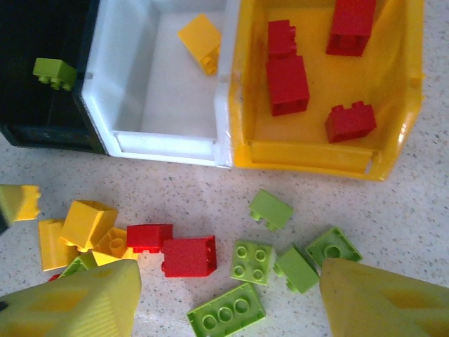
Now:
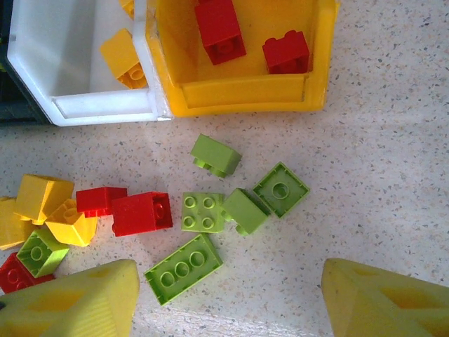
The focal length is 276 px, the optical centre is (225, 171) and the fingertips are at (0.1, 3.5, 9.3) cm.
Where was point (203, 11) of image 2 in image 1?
[275, 70]
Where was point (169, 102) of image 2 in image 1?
[234, 155]
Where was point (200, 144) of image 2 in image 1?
[260, 199]
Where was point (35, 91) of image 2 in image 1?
[100, 125]
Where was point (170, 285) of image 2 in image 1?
[212, 328]
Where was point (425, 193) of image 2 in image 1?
out of view
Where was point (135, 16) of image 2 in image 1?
[218, 75]
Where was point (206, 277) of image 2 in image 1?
[249, 325]
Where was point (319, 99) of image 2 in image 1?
[383, 175]
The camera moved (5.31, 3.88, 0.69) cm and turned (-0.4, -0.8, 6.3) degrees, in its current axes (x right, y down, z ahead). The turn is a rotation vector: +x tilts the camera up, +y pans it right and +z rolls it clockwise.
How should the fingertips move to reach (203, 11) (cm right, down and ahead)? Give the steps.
Match in image 1: (275, 70)
Lens distortion: small
With the camera's turn undone = (275, 70) rotated by (0.4, 0.8, -6.3) degrees = (268, 62)
Disparity in x = 268 - 203 = 65 px
Pixels from centre = 268 - 225 = 43 px
Depth = (focal length * move right - pixels from centre * move ahead) / disparity = (276 * 5.31 - 43 * 0.69) / 65 = (1465.56 - 29.67) / 65 = 1435.89 / 65 = 22.1 cm
Right of the camera = (x - centre x) * depth / focal length = (203 - 225) * 22.1 / 276 = -1.8 cm
Down from the camera = (y - centre y) * depth / focal length = (11 - 171) * 22.1 / 276 = -12.8 cm
Offset = (right, down, depth) - fingertips = (-1.8, -12.8, 22.1) - (0.1, 3.5, 9.3) = (-1.9, -16.3, 12.8) cm
Between the fingers? no
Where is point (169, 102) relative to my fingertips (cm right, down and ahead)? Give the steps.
Match in image 1: (234, 155)
Lens distortion: small
With the camera's turn undone = (234, 155) rotated by (0.4, 0.8, -6.3) degrees = (236, 152)
Disparity in x = 236 - 169 = 67 px
Pixels from centre = 236 - 225 = 11 px
Depth = (focal length * move right - pixels from centre * move ahead) / disparity = (276 * 5.31 - 11 * 0.69) / 67 = (1465.56 - 7.59) / 67 = 1457.97 / 67 = 21.8 cm
Right of the camera = (x - centre x) * depth / focal length = (169 - 225) * 21.8 / 276 = -4.4 cm
Down from the camera = (y - centre y) * depth / focal length = (102 - 171) * 21.8 / 276 = -5.5 cm
Offset = (right, down, depth) - fingertips = (-4.4, -5.5, 21.8) - (0.1, 3.5, 9.3) = (-4.5, -9.0, 12.5) cm
Between the fingers? no
